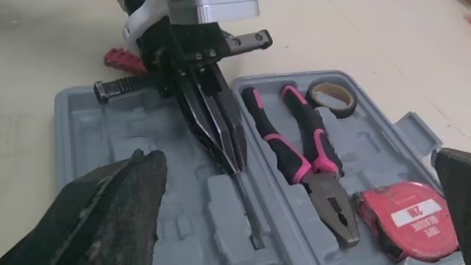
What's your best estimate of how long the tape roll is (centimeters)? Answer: 4.3
